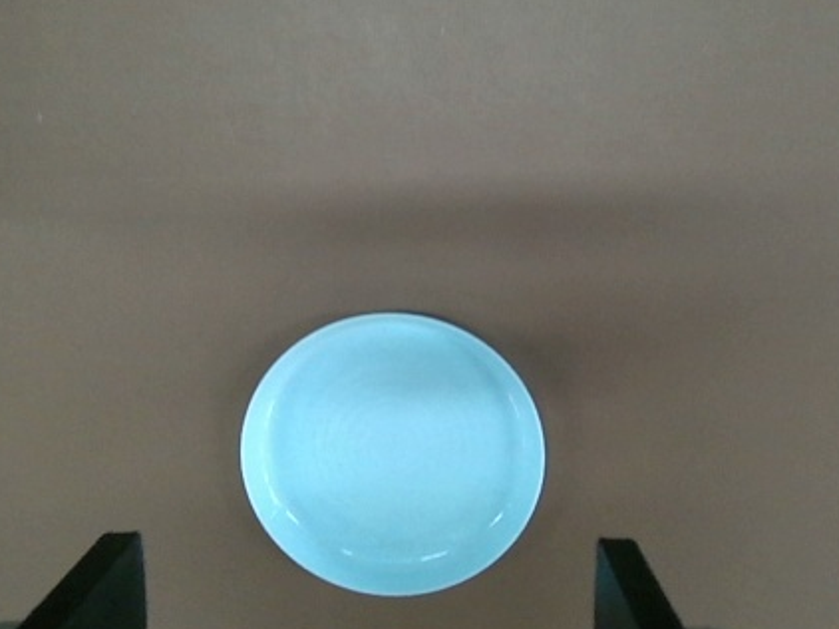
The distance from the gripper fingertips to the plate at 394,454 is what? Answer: From the end effector fingertips to the plate at 394,454 it is 31.7 centimeters.
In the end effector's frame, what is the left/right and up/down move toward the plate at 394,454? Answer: In the end effector's frame, pointing the fingers straight at the plate at 394,454 calls for a shift of 0.7 centimeters left and 8.5 centimeters down.
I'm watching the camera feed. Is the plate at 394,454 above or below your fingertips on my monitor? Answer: In the frame, the plate at 394,454 is above the fingertips.
